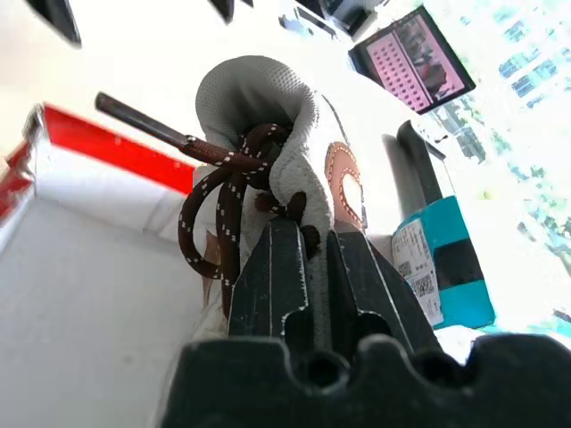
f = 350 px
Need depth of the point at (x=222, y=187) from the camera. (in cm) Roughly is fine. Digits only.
10
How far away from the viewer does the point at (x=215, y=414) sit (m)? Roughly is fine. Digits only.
0.05
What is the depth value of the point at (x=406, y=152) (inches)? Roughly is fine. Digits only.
22
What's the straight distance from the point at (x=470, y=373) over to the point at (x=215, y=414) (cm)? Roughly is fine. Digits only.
4
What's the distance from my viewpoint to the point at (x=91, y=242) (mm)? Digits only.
202
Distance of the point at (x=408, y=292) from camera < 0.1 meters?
Yep.
